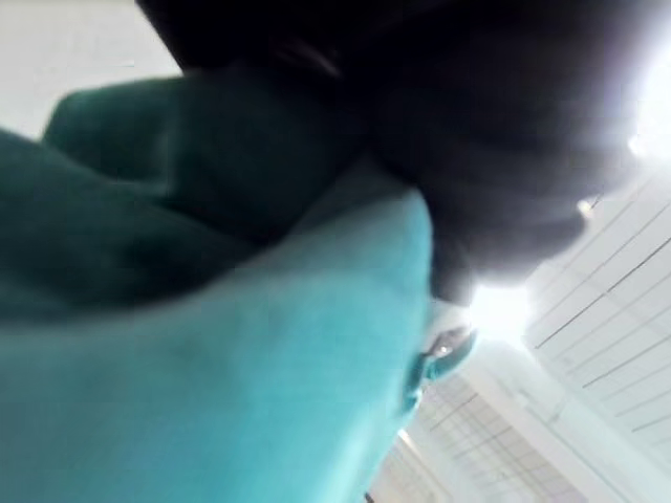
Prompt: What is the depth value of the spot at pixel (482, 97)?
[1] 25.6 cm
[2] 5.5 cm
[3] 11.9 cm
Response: 2

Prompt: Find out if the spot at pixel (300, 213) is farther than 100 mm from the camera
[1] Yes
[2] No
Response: 2

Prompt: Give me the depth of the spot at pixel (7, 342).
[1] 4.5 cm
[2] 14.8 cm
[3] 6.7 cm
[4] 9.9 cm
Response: 1

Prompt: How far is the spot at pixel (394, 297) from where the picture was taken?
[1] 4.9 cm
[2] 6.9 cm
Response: 2

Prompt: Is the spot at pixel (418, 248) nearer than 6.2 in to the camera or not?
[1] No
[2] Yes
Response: 2

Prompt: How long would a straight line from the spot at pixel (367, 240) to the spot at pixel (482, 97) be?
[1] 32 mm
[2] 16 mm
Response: 1

